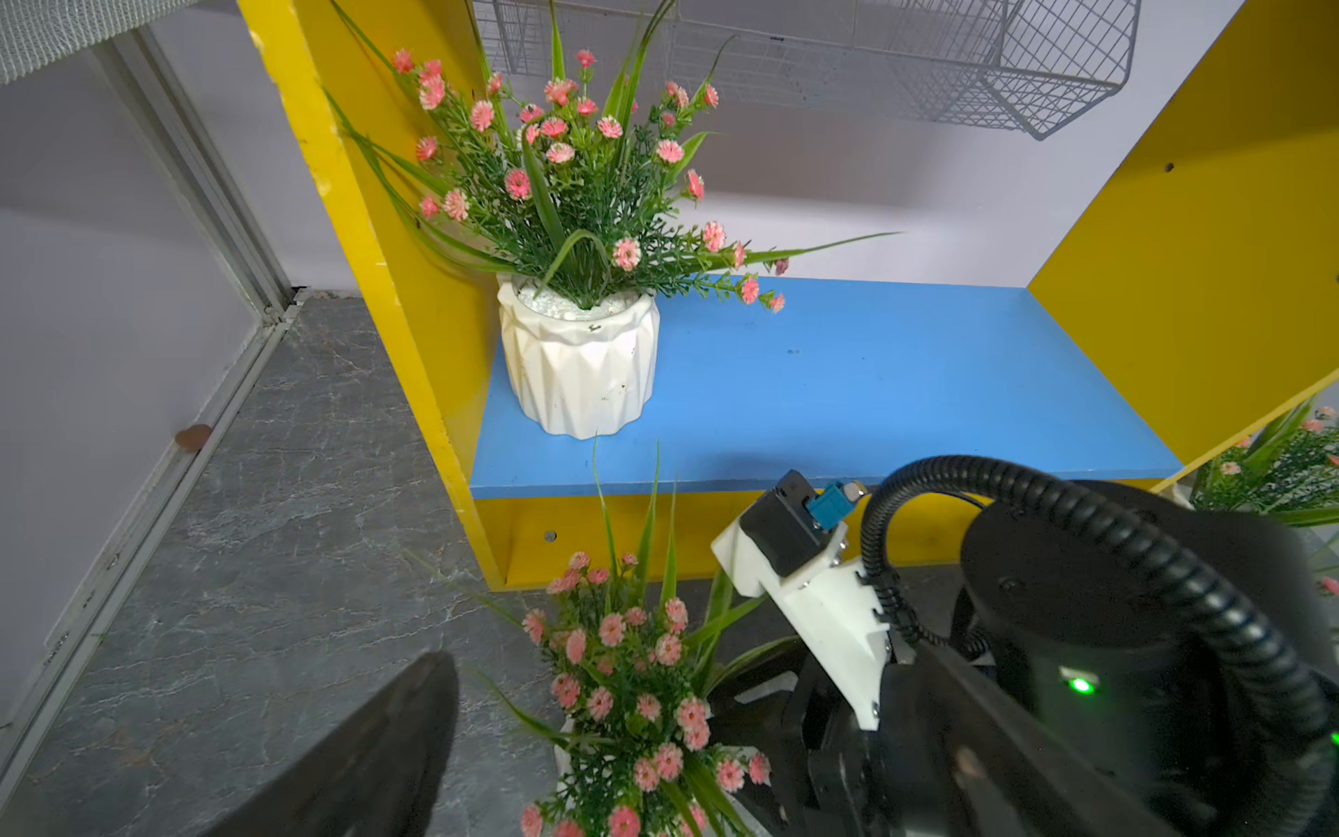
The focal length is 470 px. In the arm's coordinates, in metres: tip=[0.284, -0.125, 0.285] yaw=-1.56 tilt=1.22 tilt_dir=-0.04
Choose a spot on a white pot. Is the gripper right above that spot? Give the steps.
White pot: at (579, 364)
Spot straight below the gripper: (628, 778)
Gap right in the picture ≈ -0.041 m
Gap up in the picture ≈ 0.157 m
Picture right, in the arm's axes = (cos(yaw), sin(yaw)) = (cos(-1.56), sin(-1.56)) = (0.011, -1.000)
Picture up, in the arm's axes = (-sin(yaw), cos(yaw)) = (1.000, 0.011)
Move = gap right * picture right + gap up * picture up = -0.041 * (0.011, -1.000) + 0.157 * (1.000, 0.011) = (0.157, 0.043) m
Goal = tip + move = (0.284, -0.125) + (0.157, 0.043) = (0.441, -0.082) m
Distance to move = sqrt(0.157^2 + 0.043^2) = 0.163 m
Lined up (within 0.02 m)? 0.163 >= 0.02, so no
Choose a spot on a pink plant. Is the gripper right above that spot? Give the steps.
Pink plant: at (625, 251)
Spot straight below the gripper: (628, 778)
Gap right in the picture ≈ -0.021 m
Gap up in the picture ≈ 0.127 m
Picture right, in the arm's axes = (cos(yaw), sin(yaw)) = (cos(-1.56), sin(-1.56)) = (0.011, -1.000)
Picture up, in the arm's axes = (-sin(yaw), cos(yaw)) = (1.000, 0.011)
Move = gap right * picture right + gap up * picture up = -0.021 * (0.011, -1.000) + 0.127 * (1.000, 0.011) = (0.127, 0.022) m
Goal = tip + move = (0.284, -0.125) + (0.127, 0.022) = (0.411, -0.103) m
Distance to move = sqrt(0.127^2 + 0.022^2) = 0.129 m
Lined up (within 0.02 m)? 0.129 >= 0.02, so no
